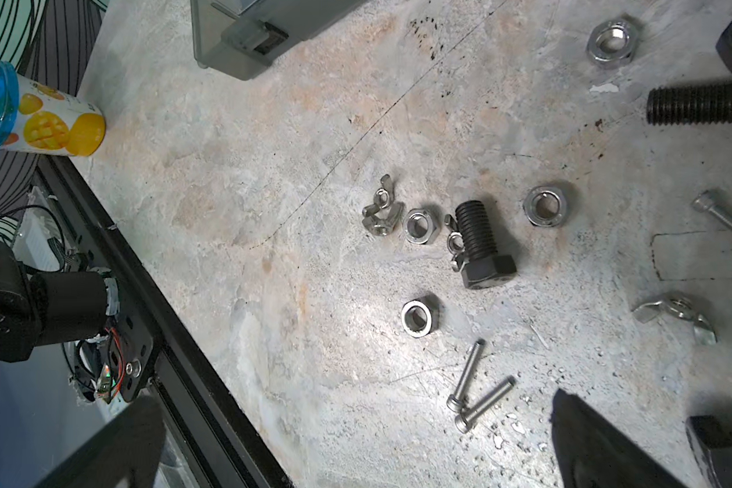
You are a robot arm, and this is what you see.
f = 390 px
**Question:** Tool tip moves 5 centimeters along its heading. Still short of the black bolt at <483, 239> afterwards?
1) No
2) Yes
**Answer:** 2)

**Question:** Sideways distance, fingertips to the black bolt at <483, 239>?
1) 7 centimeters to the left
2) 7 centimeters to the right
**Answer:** 2)

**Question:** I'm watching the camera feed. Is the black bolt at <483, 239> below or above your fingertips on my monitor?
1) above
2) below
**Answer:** 1)

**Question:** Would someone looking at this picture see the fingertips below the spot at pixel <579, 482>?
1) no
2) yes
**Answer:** 1)

